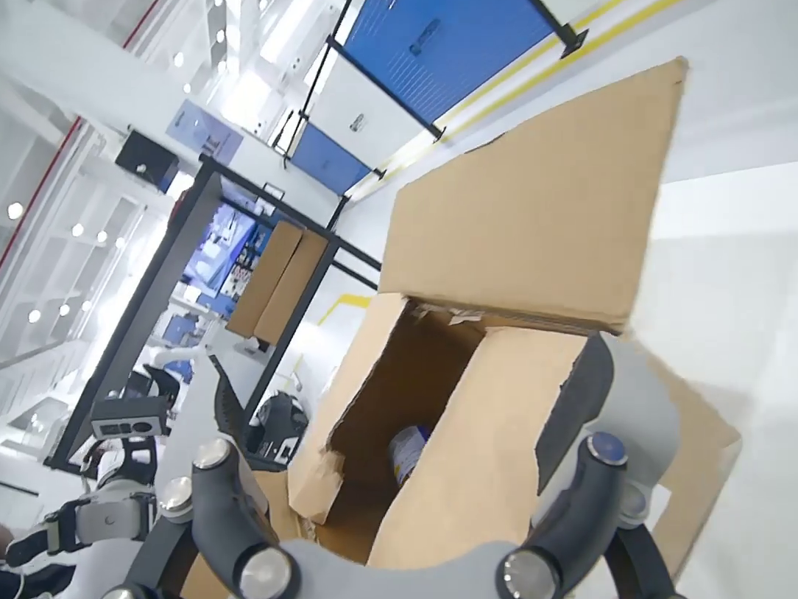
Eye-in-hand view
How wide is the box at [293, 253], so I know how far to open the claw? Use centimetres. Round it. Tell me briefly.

For the box at [293, 253], the width is 12 centimetres.

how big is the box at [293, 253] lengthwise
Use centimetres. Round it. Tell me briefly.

The real-world length of the box at [293, 253] comes to approximately 28 centimetres.

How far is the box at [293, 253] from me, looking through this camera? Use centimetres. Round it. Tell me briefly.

From the lens, the box at [293, 253] is about 85 centimetres away.

